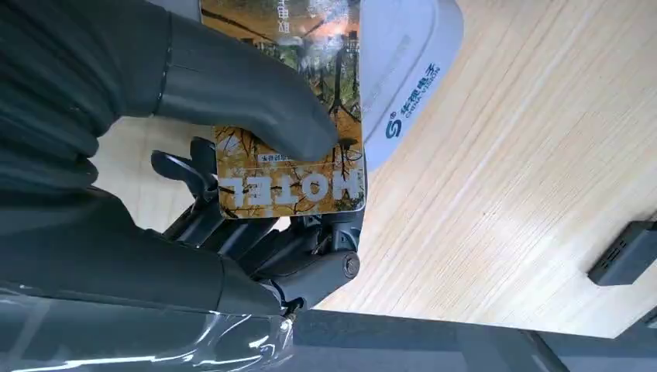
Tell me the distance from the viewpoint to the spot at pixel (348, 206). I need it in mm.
roughly 120 mm
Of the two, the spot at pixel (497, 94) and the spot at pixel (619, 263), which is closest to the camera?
the spot at pixel (497, 94)
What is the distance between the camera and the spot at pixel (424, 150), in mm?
roughly 201 mm
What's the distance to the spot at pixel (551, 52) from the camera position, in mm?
roughly 188 mm
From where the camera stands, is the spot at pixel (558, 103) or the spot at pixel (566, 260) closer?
the spot at pixel (558, 103)
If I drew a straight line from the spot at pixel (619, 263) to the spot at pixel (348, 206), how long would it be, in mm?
roughly 337 mm
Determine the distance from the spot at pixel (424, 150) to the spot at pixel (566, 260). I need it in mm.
roughly 228 mm
